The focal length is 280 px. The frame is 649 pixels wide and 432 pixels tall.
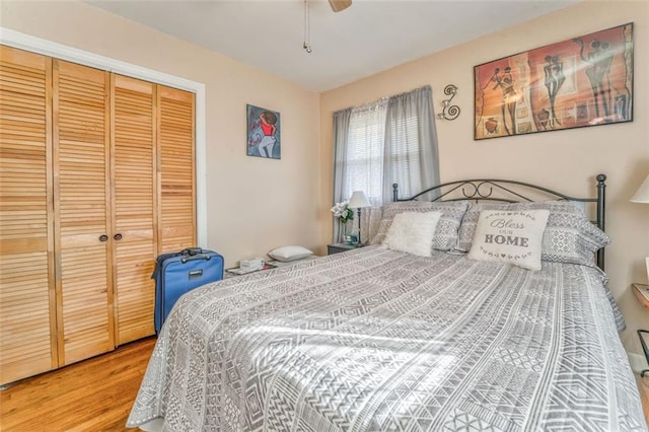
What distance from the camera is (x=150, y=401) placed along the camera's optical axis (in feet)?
4.12

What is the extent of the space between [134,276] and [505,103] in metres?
3.27

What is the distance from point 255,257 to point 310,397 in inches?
98.5

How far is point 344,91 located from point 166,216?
7.91ft

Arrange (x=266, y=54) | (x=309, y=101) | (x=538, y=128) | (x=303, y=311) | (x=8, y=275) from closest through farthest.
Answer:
(x=303, y=311)
(x=8, y=275)
(x=538, y=128)
(x=266, y=54)
(x=309, y=101)

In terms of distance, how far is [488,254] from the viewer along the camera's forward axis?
183 cm

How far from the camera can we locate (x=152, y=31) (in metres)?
2.30

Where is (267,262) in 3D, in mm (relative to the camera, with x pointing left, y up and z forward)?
(616, -496, 3051)

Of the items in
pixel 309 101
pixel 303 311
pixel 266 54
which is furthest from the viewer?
pixel 309 101

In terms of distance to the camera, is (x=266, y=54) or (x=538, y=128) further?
(x=266, y=54)

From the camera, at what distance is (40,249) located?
1.86 metres

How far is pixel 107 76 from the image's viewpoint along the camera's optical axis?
6.92 feet

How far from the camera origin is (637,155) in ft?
5.91

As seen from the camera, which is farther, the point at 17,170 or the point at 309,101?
the point at 309,101

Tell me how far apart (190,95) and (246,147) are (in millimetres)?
672

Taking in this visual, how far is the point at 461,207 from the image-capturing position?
2.22 metres

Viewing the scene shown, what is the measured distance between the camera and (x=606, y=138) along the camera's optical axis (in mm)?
1887

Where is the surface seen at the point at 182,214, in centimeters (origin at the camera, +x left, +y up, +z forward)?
(126, 1, 251)

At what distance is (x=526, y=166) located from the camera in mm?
2205

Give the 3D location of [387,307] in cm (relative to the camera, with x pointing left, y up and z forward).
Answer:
(-24, -35, 109)

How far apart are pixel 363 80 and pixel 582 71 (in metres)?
1.93

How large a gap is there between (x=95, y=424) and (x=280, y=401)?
4.68ft

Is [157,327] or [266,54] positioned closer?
[157,327]
